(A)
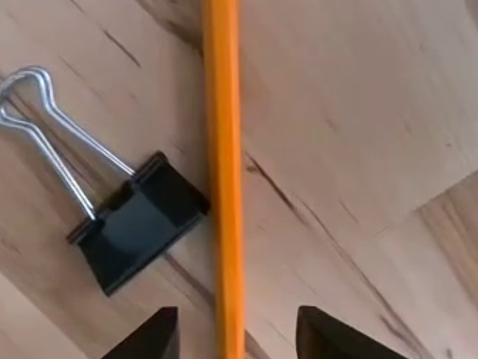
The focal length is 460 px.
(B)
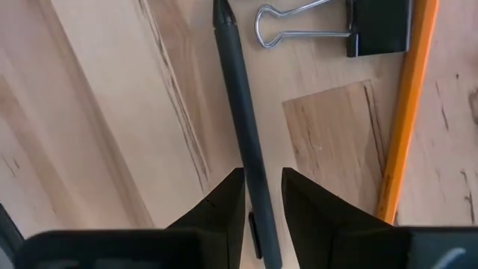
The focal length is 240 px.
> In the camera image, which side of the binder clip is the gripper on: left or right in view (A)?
right
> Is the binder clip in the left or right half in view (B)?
right
